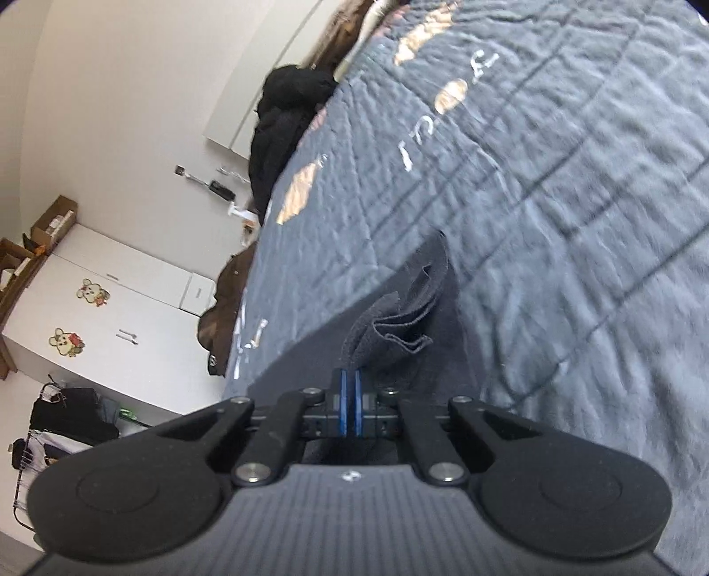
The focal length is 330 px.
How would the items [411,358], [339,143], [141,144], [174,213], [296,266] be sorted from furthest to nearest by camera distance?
[174,213] > [141,144] > [339,143] > [296,266] > [411,358]

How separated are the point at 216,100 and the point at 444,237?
71.42 inches

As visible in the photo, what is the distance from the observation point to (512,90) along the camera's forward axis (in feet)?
0.807

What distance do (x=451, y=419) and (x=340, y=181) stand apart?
0.549 meters

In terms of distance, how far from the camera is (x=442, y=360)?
191mm

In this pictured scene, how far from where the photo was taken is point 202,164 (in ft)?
5.858

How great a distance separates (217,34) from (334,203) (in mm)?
1518

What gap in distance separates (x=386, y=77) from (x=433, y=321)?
26.00 inches

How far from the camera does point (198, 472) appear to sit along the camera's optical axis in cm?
5.2

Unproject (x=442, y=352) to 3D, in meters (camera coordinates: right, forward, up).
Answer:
(0.055, 0.192, -0.032)

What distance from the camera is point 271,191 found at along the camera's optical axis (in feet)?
4.726

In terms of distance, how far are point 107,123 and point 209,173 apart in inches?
32.59

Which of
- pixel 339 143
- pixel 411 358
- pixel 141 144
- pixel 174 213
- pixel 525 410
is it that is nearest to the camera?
pixel 525 410

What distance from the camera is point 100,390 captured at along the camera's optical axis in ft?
4.942

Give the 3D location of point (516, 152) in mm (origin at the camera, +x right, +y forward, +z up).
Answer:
(133, 222, 117)

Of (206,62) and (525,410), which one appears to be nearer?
(525,410)

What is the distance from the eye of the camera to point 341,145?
0.677 m

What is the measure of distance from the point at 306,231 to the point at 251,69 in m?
1.326

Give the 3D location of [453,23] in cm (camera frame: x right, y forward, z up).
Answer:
(19.3, 43.6, 51.6)

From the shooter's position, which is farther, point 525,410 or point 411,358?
point 411,358

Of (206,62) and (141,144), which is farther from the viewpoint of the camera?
(141,144)

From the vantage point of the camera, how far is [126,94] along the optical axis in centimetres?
133.1

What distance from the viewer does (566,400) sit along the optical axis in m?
0.126
